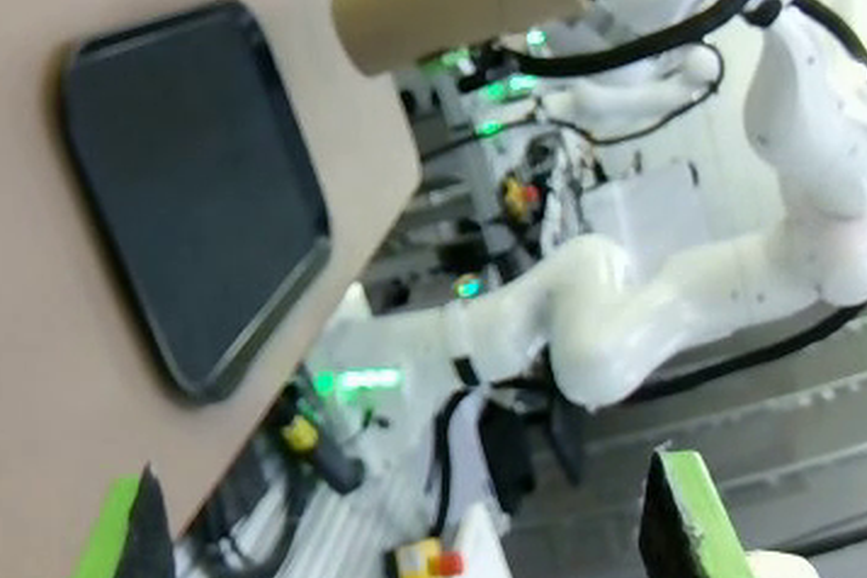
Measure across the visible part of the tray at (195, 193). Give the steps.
Actual span ≈ 25.9 cm
Opposite edges: (140, 26), (260, 346)
Apparent span = √((260 − 140)² + (346 − 26)²) = 342 px
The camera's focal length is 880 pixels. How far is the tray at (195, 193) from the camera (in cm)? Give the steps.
Distance from the camera = focal length × actual span ÷ apparent span = 880 × 25.9 ÷ 342 = 66.6 cm
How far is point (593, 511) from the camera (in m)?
4.169
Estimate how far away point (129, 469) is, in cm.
49.4
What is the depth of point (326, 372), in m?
1.102
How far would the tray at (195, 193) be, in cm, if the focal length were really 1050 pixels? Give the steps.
Distance from the camera = focal length × actual span ÷ apparent span = 1050 × 25.9 ÷ 342 = 79.5 cm
